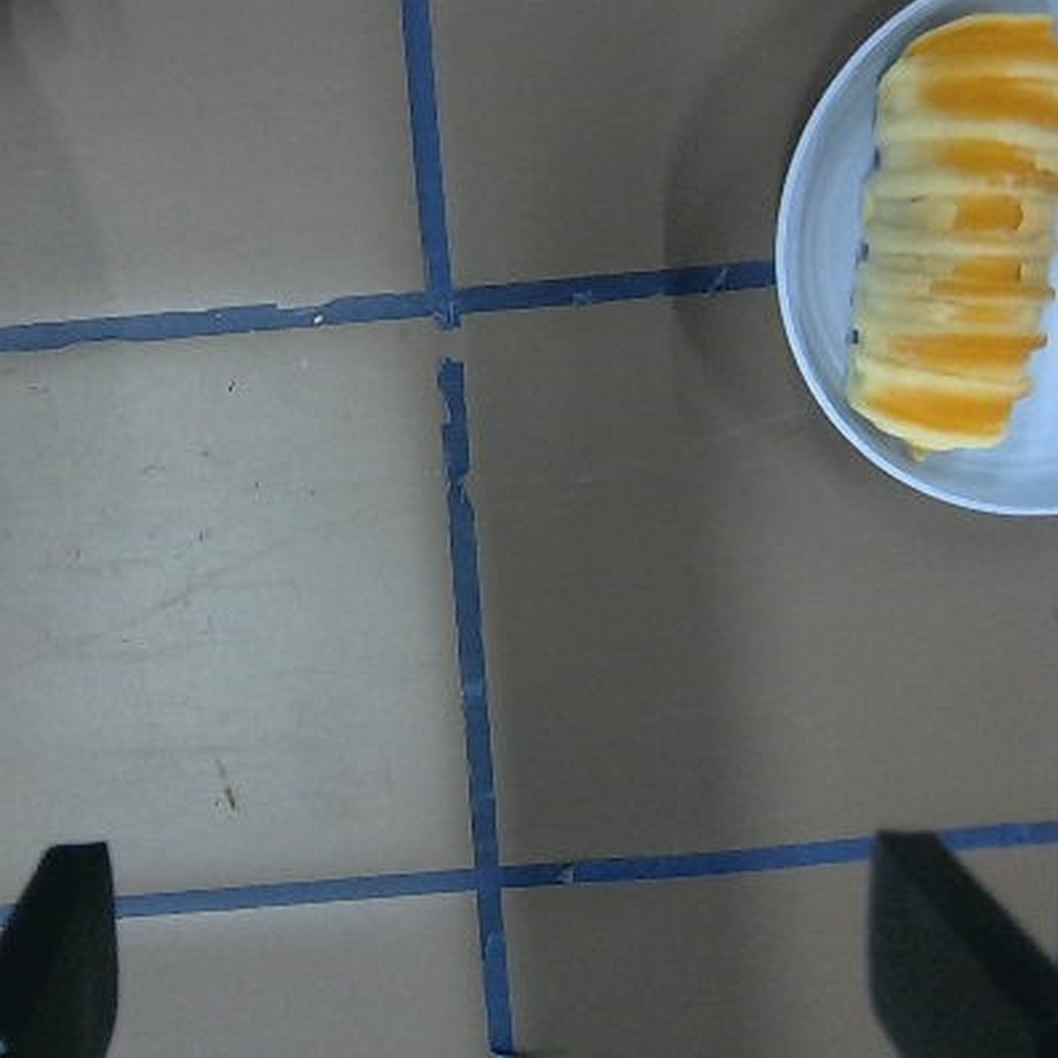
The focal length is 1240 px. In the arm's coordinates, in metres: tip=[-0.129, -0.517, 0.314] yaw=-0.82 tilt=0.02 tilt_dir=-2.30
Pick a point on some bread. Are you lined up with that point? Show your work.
Bread: pixel (968, 185)
Where the gripper would land: (421, 459)
Gap right in the image ≈ 0.186 m
Gap up in the image ≈ 0.098 m
Image right, in the arm's axes = (cos(yaw), sin(yaw)) = (cos(-0.82), sin(-0.82)) = (0.682, -0.731)
Image up, in the arm's axes = (-sin(yaw), cos(yaw)) = (0.731, 0.682)
Move = gap right × image right + gap up × image up = 0.186 × (0.682, -0.731) + 0.098 × (0.731, 0.682) = (0.198, -0.069) m
Target = tip + move = (-0.129, -0.517) + (0.198, -0.069) = (0.069, -0.586) m
Length of the move = √(0.198² + (-0.069)²) = 0.210 m
Lined up (within 0.02 m)? 0.210 ≥ 0.02, so no
